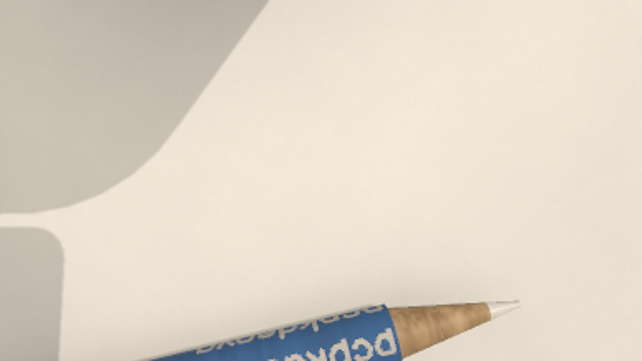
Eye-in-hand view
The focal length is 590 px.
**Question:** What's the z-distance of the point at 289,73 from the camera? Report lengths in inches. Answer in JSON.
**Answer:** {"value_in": 4.6}

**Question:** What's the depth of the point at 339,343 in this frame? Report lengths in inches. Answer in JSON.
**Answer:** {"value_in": 4.6}

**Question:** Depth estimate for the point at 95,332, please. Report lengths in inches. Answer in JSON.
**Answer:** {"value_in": 4.8}

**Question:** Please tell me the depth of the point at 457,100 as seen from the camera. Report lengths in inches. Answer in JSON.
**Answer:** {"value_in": 4.8}

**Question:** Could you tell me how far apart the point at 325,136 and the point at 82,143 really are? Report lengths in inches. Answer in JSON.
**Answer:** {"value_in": 1.9}

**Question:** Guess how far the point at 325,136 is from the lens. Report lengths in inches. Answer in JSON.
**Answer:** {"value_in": 4.7}

